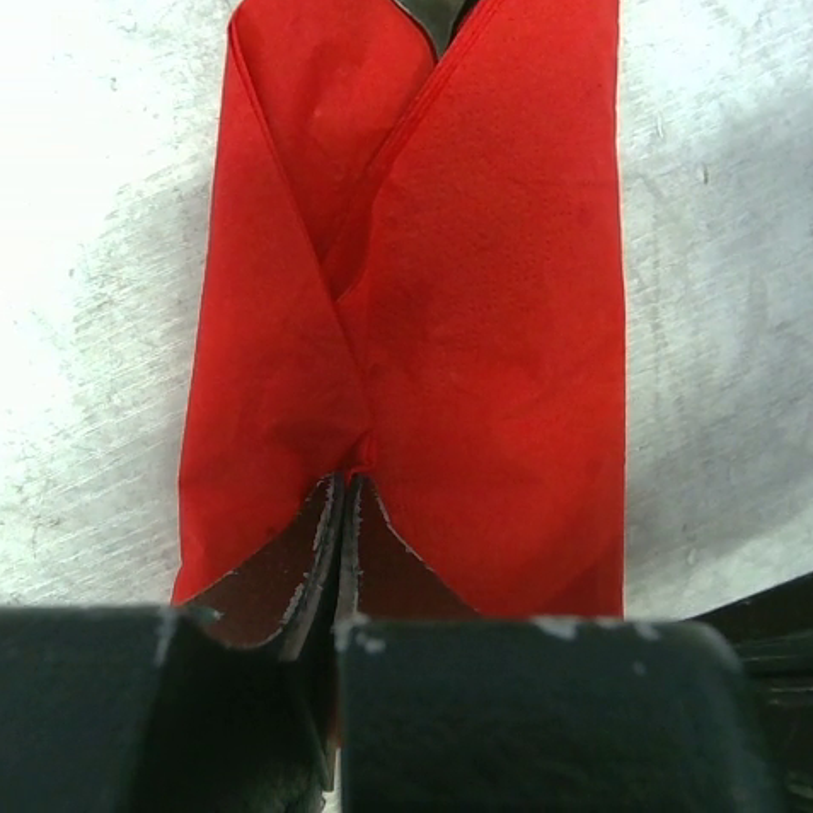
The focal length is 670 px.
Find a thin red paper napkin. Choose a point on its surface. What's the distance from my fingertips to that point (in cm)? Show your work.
Where the fingertips would meet: pixel (352, 489), depth: about 14.9 cm
Thin red paper napkin: pixel (415, 302), depth: about 14.0 cm
Forward = object depth - fingertip depth = 14.0 - 14.9 = -0.9 cm
Right of the fingertips: about 1.3 cm
Down from the fingertips: about -4.0 cm
Total distance = sqrt(forward^2 + right^2 + down^2) = sqrt((-0.9)^2 + 1.3^2 + (-4.0)^2) = 4.3 cm
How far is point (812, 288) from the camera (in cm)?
17.4
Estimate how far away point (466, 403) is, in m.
0.147
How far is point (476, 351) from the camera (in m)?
0.145
